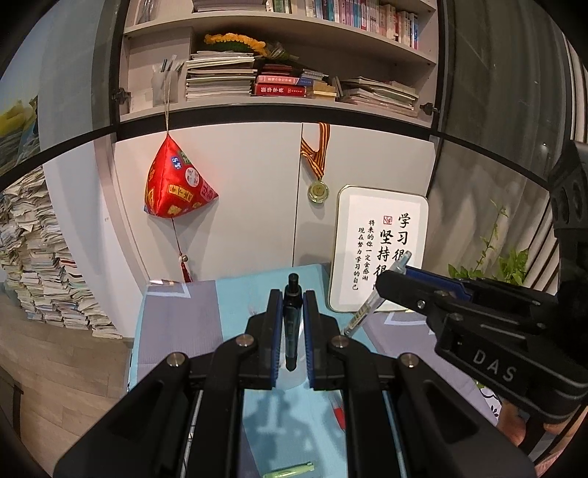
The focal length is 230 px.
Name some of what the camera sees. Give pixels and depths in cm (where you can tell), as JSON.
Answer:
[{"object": "clear pen", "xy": [371, 305]}, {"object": "black pen", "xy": [292, 324], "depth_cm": 12.1}, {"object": "red pouch", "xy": [176, 188], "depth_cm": 41.9}, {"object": "medal", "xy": [318, 191], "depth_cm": 64.8}]

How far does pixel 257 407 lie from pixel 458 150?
978 mm

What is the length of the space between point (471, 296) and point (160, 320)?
1.544 ft

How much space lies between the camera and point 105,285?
550mm

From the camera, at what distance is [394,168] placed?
685mm

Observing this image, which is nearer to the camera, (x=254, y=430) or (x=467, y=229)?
(x=254, y=430)

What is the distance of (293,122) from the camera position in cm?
53.6

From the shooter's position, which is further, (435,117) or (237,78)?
(435,117)

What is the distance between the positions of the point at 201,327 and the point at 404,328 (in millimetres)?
392

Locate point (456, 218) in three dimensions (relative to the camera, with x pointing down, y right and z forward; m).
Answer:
(-0.082, 0.626, 0.711)

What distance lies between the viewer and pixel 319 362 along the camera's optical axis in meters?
0.071

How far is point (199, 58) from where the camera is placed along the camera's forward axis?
1.398ft

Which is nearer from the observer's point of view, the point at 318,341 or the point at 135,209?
the point at 318,341

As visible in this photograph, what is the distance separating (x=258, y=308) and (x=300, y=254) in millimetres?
377

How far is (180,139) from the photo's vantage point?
46.9 cm

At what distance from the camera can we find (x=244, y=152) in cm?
54.1

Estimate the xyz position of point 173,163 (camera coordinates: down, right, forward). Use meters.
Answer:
(-0.169, -0.270, 0.426)

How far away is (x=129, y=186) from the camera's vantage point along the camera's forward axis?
0.484 metres
